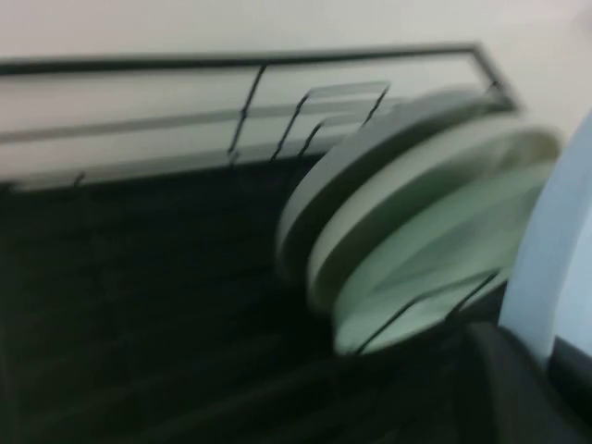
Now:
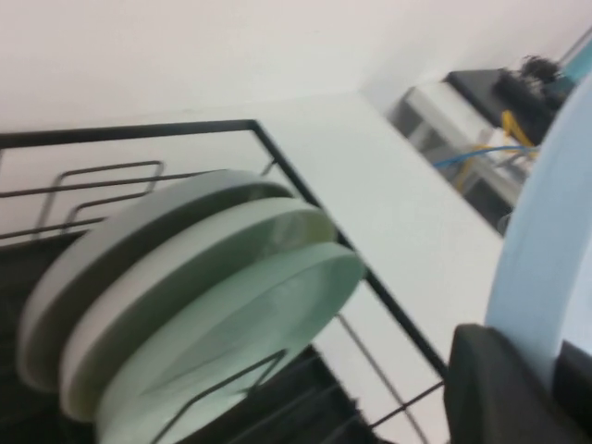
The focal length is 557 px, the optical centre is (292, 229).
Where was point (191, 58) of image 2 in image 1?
out of view
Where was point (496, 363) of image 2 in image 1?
on the gripper
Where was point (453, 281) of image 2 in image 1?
out of view
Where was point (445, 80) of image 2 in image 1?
out of view
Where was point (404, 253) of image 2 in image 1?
out of view
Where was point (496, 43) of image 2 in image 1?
out of view
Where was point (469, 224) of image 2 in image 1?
out of view
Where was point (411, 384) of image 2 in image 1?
out of view
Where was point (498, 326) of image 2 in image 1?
on the gripper
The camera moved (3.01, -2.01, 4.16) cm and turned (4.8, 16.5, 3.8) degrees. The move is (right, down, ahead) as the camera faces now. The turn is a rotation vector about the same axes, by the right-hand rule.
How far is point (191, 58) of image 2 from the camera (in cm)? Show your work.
Match in image 1: out of view, so can't triangulate
Depth ≈ 52.7 cm
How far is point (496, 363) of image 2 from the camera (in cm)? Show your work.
Match in image 1: it moves with the camera, so can't triangulate
Depth ≈ 9.2 cm
